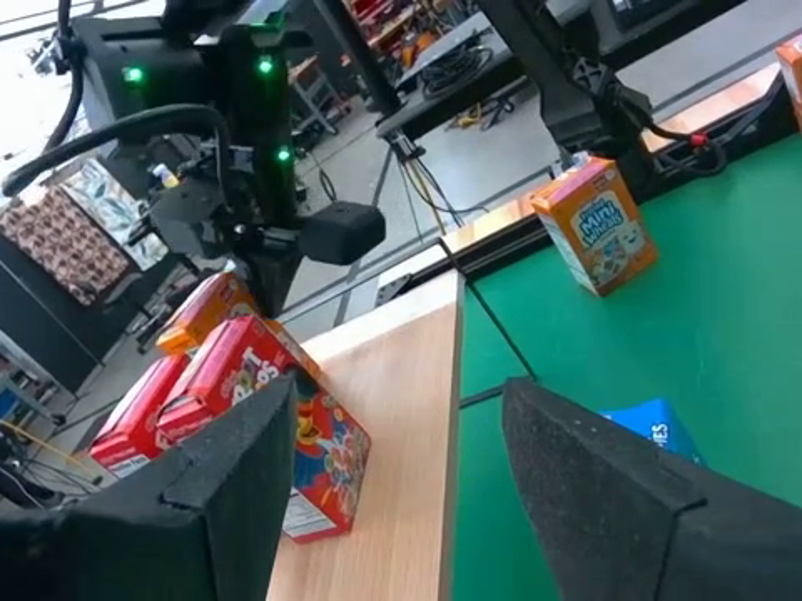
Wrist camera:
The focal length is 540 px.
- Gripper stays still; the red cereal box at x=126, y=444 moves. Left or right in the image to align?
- Right.
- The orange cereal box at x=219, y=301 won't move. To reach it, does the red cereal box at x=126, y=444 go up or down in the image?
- Up.
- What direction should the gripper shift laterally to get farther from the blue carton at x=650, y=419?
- Left.
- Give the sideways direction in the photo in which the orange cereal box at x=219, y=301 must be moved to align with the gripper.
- Right.
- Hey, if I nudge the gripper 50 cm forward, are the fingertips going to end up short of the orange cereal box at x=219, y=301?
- Nope.
